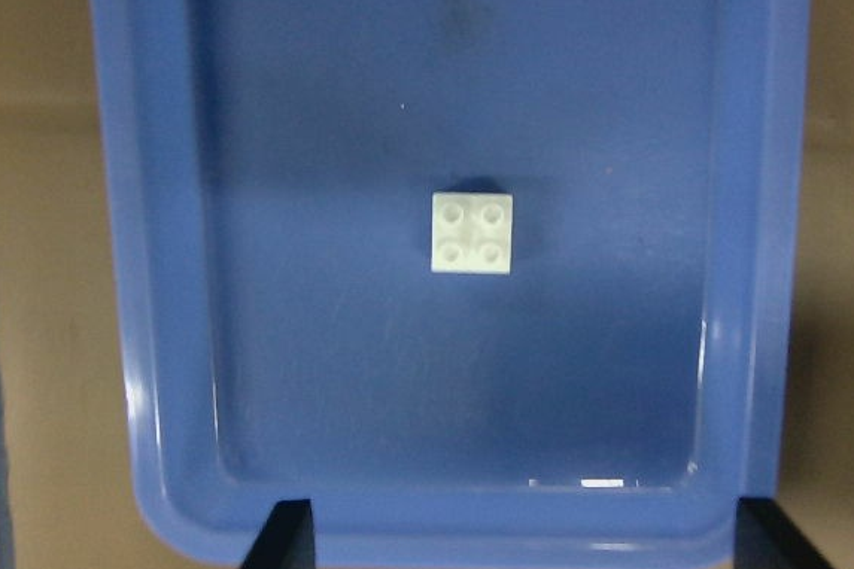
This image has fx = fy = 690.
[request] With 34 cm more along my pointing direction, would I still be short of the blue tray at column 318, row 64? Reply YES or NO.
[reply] NO
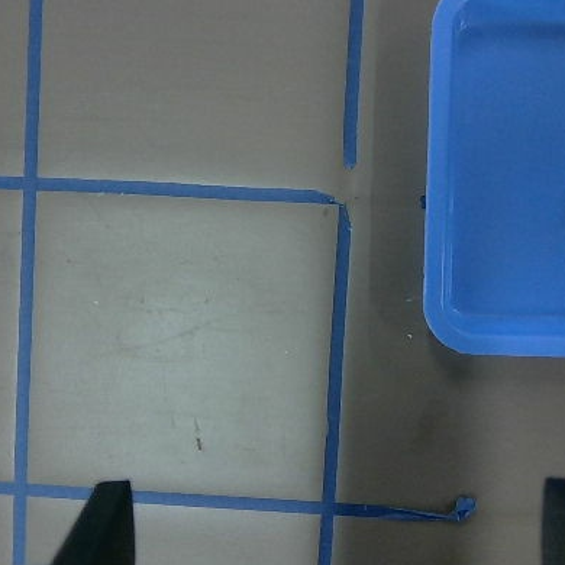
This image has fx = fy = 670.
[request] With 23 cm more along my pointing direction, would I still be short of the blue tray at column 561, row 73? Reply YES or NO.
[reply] YES
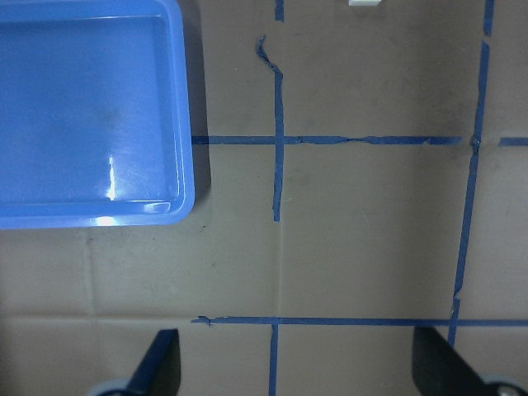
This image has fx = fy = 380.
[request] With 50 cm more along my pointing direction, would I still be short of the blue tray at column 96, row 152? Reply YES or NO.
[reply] NO
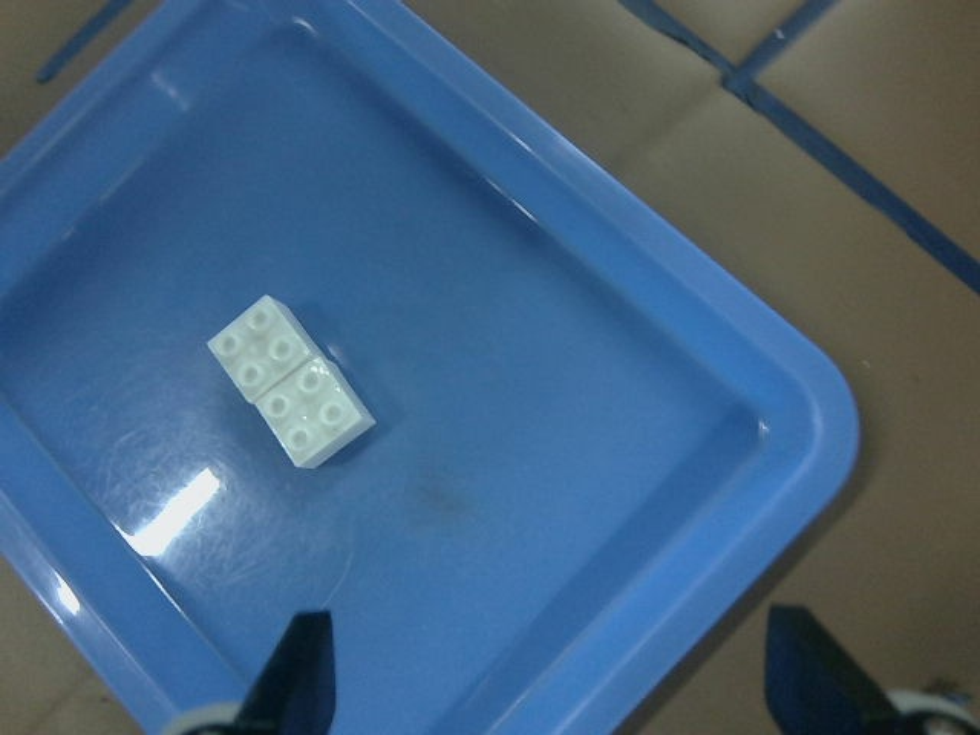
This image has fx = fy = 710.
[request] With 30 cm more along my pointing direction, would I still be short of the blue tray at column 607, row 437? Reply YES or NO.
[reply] NO
